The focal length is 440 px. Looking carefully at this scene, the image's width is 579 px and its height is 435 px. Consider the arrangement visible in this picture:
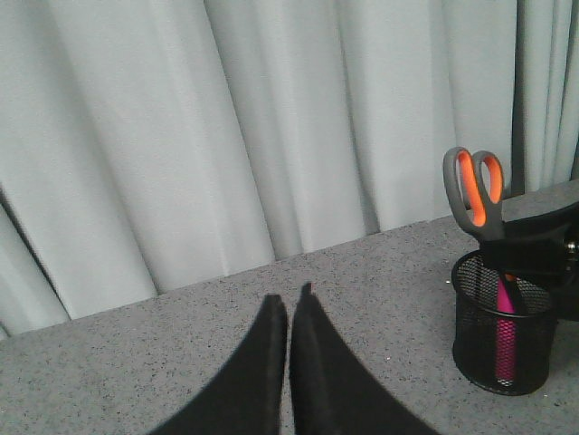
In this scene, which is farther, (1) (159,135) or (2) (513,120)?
(2) (513,120)

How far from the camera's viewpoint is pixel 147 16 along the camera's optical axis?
0.46 m

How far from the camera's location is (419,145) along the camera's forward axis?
56.7cm

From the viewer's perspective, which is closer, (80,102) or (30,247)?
(80,102)

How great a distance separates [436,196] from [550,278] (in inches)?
11.60

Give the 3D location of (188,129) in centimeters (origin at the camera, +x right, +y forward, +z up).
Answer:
(-10.7, 47.3, 7.4)

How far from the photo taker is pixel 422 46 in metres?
0.50

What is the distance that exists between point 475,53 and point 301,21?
0.805ft

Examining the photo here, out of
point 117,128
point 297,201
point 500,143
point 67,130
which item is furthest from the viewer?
point 500,143

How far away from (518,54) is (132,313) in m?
0.59

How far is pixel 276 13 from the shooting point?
46.5 cm

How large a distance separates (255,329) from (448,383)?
14.83 inches

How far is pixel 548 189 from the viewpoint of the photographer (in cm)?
65.6

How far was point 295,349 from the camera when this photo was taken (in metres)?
0.10

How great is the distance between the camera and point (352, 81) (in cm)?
54.3

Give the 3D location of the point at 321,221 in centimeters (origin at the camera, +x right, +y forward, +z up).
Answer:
(4.2, 59.1, -2.9)

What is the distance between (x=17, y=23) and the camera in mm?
411

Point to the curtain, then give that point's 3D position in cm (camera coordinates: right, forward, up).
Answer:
[227, 136], at (-6.9, 49.3, 7.0)
